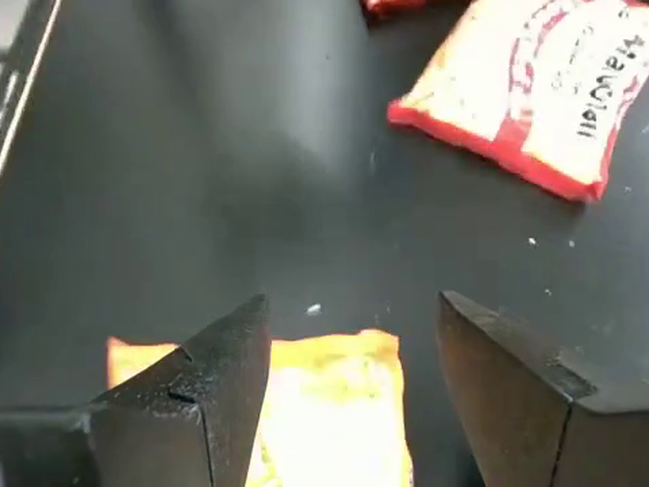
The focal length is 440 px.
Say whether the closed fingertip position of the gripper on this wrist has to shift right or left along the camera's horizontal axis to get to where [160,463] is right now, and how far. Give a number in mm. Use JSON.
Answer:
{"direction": "left", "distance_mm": 28}

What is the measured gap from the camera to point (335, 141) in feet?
0.850

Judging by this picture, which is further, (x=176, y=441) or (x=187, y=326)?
(x=187, y=326)

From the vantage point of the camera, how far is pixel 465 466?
0.187 metres

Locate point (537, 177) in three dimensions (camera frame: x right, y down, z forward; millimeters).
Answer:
(113, -35, 235)

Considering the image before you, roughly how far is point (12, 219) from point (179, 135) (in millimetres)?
103

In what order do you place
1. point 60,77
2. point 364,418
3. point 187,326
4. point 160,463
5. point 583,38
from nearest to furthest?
point 160,463
point 364,418
point 187,326
point 583,38
point 60,77

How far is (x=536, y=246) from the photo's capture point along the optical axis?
227mm

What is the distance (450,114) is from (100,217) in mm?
202

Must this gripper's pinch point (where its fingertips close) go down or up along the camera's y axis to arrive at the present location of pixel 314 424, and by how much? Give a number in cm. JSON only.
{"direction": "down", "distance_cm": 4.9}

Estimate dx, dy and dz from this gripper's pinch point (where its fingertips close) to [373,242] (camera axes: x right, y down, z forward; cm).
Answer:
(1.5, -1.9, 12.2)

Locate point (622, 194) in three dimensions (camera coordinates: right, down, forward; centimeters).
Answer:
(16.1, -2.7, 23.8)

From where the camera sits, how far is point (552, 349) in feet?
0.245

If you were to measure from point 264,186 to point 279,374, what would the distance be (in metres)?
0.111

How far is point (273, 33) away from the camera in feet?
0.981

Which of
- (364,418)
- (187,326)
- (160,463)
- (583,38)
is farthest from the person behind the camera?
(583,38)

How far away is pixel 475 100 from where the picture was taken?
0.243 m

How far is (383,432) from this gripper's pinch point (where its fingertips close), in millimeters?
79

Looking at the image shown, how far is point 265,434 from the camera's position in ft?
0.532

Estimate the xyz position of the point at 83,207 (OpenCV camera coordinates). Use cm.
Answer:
(-13.5, -2.0, 24.7)

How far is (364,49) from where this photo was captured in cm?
28.9

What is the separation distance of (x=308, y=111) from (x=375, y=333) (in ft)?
0.479

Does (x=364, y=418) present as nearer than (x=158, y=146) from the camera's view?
Yes

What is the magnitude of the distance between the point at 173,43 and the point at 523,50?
0.223 meters

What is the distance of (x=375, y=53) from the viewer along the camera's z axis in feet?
0.942

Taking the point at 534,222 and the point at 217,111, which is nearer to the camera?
the point at 534,222

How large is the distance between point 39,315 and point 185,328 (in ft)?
0.249
